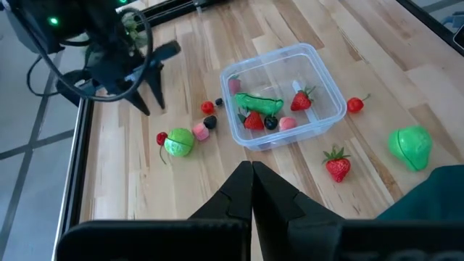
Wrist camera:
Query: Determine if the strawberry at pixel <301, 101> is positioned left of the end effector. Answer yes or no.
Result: No.
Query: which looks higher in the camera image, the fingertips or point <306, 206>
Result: The fingertips.
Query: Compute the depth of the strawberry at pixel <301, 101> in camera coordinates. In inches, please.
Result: 15.6 inches.
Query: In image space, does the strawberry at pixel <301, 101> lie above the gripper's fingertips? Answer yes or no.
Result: Yes.
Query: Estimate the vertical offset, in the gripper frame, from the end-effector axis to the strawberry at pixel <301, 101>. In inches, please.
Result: 1.2 inches down.
